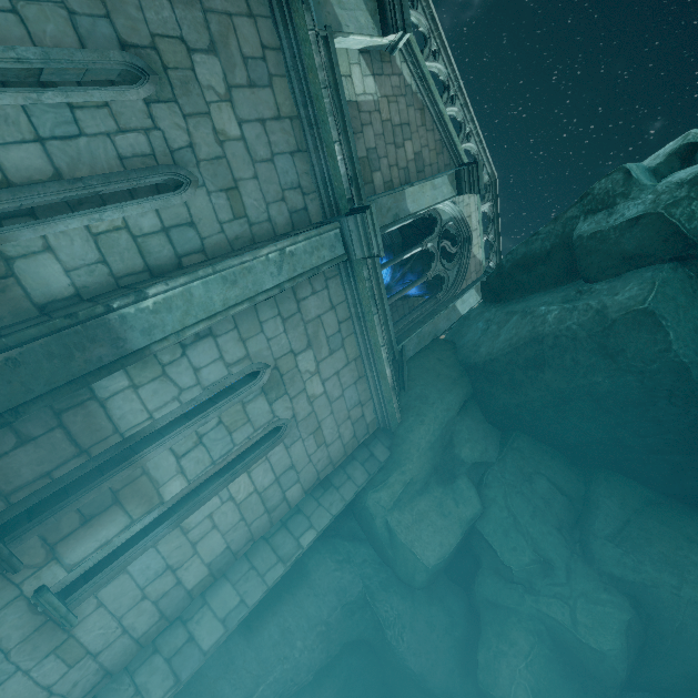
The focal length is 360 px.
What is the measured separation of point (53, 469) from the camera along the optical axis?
3.40 metres

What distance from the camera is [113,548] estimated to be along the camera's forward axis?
3888mm

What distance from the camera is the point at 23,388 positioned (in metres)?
2.74

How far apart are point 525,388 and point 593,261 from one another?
2.46 metres

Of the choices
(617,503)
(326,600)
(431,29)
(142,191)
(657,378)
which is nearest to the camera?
(142,191)

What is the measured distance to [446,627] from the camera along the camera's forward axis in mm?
6599

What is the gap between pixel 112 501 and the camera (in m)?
3.79

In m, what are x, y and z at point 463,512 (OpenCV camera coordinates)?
(2.03, 2.90, 6.28)

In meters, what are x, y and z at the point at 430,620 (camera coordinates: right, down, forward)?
(1.48, 4.96, 6.44)

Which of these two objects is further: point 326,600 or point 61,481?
point 326,600

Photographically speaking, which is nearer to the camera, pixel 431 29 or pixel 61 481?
pixel 61 481

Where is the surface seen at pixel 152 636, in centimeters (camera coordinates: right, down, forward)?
(-237, 347, 428)

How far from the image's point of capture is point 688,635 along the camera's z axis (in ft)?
17.0

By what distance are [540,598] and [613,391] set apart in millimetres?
3583

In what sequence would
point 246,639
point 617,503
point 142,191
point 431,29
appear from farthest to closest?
1. point 431,29
2. point 617,503
3. point 246,639
4. point 142,191

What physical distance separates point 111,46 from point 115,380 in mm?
3139

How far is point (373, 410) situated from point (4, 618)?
17.2 ft

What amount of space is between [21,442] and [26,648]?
2055mm

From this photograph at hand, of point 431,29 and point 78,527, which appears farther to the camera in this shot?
point 431,29

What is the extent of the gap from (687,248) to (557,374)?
2.40 m

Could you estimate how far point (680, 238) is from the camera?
4.94 metres

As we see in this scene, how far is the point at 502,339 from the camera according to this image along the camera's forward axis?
7.26m

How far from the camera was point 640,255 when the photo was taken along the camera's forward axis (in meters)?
5.37
